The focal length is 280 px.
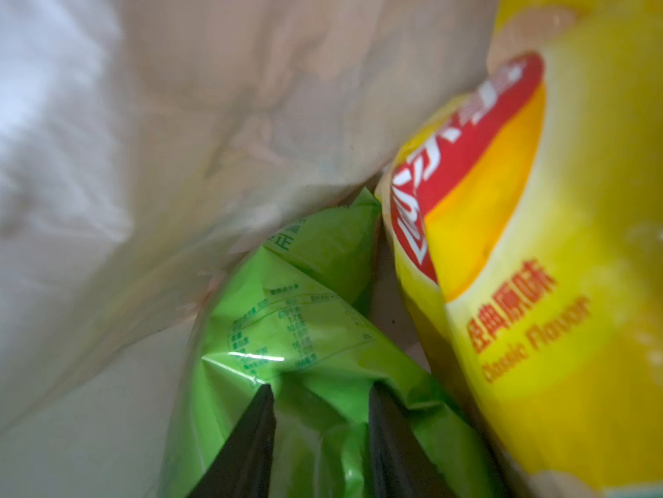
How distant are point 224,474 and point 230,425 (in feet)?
0.118

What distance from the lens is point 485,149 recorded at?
0.066 meters

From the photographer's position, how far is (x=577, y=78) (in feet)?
0.180

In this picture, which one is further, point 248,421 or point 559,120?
point 248,421

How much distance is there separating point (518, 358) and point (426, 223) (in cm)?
3.9

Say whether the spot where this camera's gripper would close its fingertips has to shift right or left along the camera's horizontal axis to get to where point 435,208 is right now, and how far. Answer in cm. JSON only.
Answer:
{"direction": "right", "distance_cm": 3.4}

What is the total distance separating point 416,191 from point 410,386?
0.058 metres

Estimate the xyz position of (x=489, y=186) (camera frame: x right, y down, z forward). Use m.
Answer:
(0.036, -0.014, 0.065)

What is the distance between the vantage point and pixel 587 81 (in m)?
0.054

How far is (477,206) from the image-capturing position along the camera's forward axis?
0.225 feet

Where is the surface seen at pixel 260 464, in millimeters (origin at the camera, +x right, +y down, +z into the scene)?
(-19, 54, 75)

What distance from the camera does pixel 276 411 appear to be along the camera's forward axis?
94 millimetres

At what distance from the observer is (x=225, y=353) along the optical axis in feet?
0.330

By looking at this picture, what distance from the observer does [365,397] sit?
0.302 ft

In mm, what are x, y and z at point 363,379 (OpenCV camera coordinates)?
(10, 39, 90)

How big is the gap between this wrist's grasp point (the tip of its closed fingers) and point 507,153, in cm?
8.7

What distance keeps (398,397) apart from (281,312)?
4.6 centimetres

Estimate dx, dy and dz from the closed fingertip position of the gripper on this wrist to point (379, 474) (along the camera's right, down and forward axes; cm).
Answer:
(1.9, 1.3, -1.2)

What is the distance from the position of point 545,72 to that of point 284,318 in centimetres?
9.3

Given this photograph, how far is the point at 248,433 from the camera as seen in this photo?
7.2 centimetres

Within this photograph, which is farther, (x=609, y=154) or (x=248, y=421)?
(x=248, y=421)

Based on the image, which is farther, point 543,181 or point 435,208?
point 435,208

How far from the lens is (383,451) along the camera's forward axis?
75 mm
